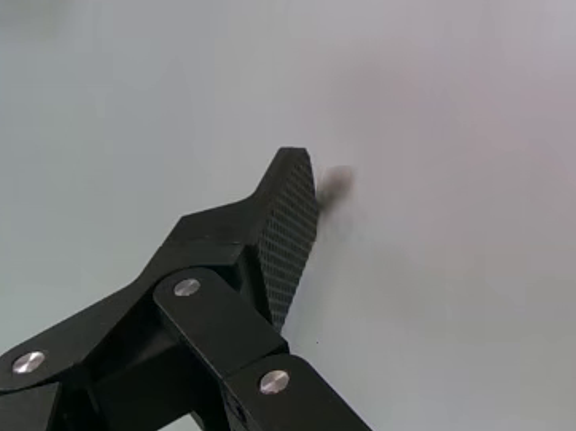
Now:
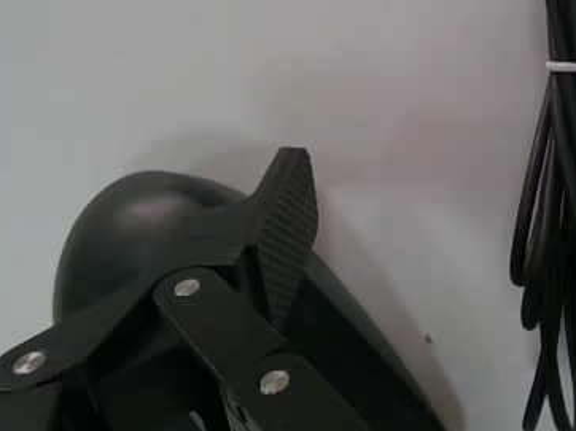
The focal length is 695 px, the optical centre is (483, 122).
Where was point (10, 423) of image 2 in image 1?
on the gripper
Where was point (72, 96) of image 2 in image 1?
out of view
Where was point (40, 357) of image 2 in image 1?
on the gripper
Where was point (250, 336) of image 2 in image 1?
on the gripper
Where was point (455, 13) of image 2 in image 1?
hidden
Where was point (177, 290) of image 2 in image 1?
on the gripper
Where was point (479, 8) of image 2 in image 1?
hidden
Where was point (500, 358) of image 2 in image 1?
out of view
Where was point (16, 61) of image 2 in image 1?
out of view
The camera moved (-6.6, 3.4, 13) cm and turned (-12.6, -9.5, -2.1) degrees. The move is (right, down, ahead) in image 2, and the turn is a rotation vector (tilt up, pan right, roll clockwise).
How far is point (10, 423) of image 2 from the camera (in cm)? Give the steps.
Match in image 1: it moves with the camera, so can't triangulate
Depth by eye ~ 8.2 cm
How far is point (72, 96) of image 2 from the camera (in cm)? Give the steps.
Match in image 1: out of view, so can't triangulate
Depth by eye ~ 19.0 cm
